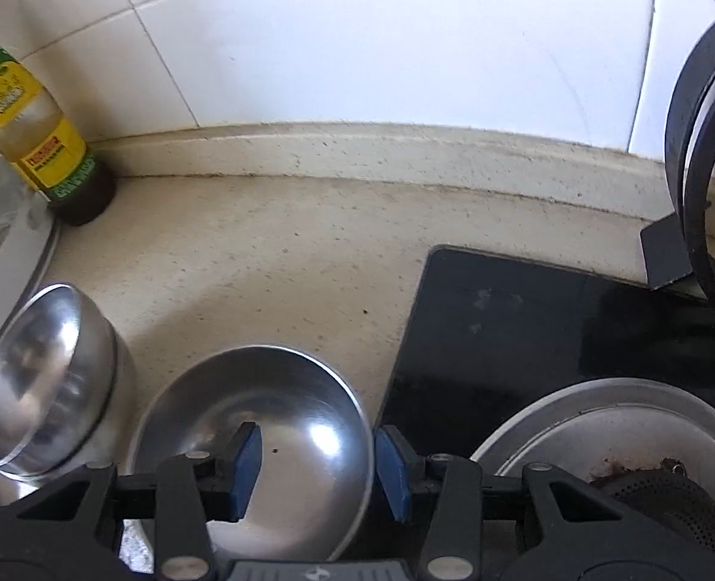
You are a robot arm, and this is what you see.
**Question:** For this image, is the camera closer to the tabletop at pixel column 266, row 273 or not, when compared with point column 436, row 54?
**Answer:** No.

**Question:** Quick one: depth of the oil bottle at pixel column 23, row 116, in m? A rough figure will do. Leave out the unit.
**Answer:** 0.28

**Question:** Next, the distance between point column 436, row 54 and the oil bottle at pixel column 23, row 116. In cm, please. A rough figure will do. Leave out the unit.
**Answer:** 32

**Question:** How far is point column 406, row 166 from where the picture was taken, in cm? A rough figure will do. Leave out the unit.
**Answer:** 31

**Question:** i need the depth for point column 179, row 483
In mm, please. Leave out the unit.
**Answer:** 75

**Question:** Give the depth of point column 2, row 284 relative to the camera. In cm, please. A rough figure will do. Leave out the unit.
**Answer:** 30

